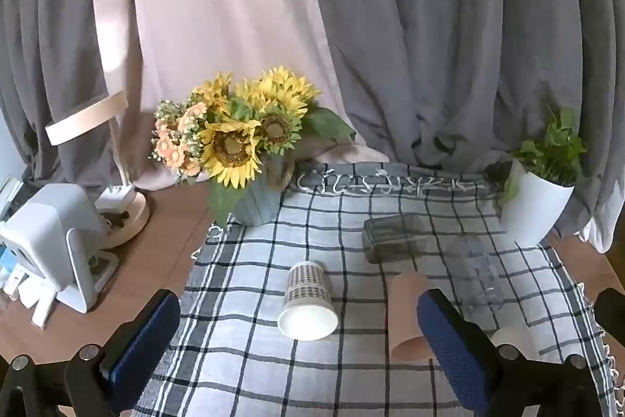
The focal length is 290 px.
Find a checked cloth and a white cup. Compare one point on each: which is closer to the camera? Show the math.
Checked cloth: pixel (242, 412), depth ~ 27.2 cm
White cup: pixel (307, 315), depth ~ 32.7 cm
Comparison: 27.2 < 32.7
Closer to the camera: checked cloth
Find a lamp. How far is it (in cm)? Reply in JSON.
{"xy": [122, 200], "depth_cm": 55.5}
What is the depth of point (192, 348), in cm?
34.2
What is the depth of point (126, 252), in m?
0.505
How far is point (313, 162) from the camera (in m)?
0.632
